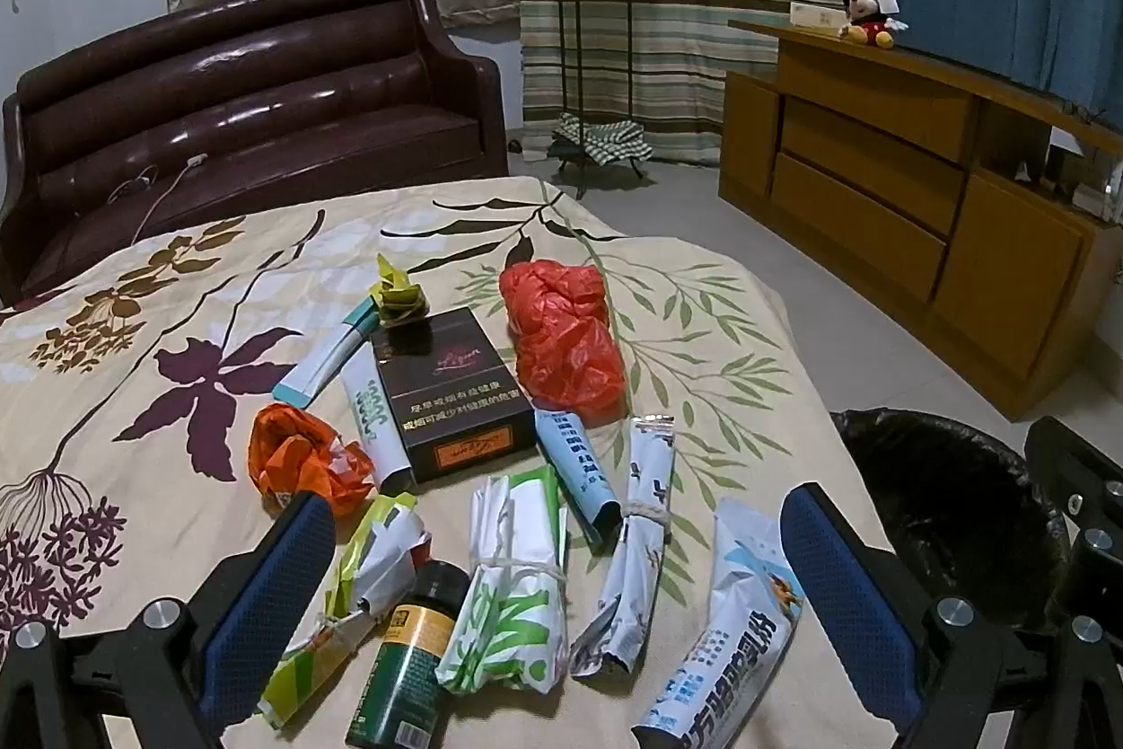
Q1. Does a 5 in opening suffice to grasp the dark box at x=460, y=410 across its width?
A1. yes

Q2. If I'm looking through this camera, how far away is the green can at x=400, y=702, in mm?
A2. 126

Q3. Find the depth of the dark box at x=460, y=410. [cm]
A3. 22.3

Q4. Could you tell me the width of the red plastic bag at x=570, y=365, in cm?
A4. 4.4

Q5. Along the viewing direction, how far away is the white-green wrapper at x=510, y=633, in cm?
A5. 14.3

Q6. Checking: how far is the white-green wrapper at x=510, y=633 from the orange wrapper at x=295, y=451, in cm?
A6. 10.7

